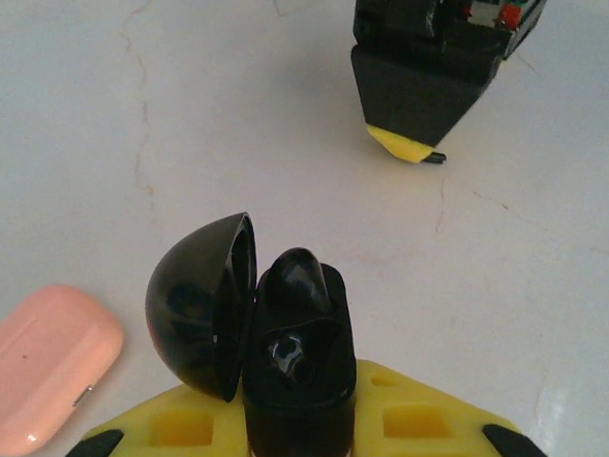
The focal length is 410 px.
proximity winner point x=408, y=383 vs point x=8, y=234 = point x=408, y=383
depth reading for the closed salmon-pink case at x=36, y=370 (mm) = 142
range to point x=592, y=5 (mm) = 336
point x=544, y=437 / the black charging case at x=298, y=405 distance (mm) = 150
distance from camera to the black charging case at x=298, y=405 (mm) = 63
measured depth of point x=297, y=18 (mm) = 299
